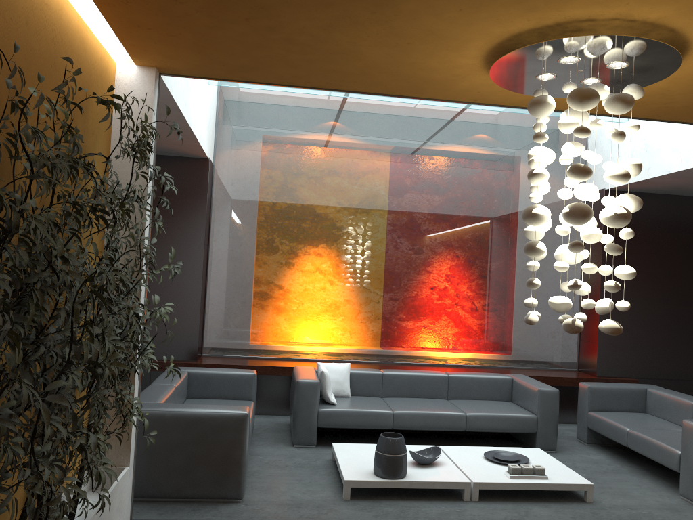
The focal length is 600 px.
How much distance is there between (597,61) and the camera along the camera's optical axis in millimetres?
3235

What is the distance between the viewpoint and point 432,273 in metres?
7.89

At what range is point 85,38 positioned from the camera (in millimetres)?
3286

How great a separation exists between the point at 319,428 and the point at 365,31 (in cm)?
465

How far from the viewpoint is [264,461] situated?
5.40m

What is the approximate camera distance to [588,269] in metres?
3.28

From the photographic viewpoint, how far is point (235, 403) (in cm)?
592

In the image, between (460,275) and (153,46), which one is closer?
(153,46)

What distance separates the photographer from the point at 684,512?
15.5 feet

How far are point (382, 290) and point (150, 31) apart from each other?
5.01 metres

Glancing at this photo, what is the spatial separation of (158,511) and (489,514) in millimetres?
2387

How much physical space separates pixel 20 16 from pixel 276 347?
5.59m

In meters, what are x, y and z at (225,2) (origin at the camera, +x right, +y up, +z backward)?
(-0.59, 1.25, -2.92)

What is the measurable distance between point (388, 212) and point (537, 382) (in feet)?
9.20

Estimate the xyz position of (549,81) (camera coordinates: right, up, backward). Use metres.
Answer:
(1.21, 1.07, -3.58)

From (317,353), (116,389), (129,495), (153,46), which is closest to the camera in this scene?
(116,389)

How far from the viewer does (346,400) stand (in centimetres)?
633

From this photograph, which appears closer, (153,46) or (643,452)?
(153,46)

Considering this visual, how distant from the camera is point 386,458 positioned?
15.3 ft

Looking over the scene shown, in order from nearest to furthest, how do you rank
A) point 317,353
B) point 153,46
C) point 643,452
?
point 153,46 < point 643,452 < point 317,353

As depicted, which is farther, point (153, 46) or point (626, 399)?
point (626, 399)

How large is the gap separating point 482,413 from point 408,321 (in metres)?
1.96

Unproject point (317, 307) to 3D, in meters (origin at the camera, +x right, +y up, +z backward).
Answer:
(-0.37, -0.60, -7.70)
